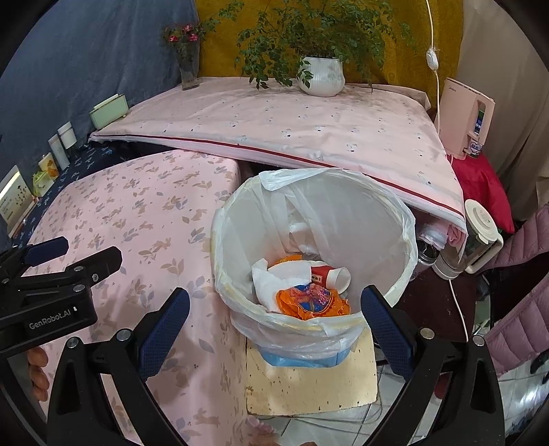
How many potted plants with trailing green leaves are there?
One
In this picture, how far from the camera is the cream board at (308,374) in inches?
13.4
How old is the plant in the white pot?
The photo doesn't show how old the plant is.
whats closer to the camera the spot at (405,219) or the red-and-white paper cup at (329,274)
spot at (405,219)
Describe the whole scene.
A bin lined with a pale plastic bag stands beside surfaces covered in light pink cloth, with some rubbish inside it. Behind it are a leafy plant in a white pot and a yellow-brown curtain, and black gripper parts reach in from the lower edges. Various household items sit around the sides, with a quilted purple item at the right.
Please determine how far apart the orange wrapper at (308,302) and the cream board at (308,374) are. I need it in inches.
6.8
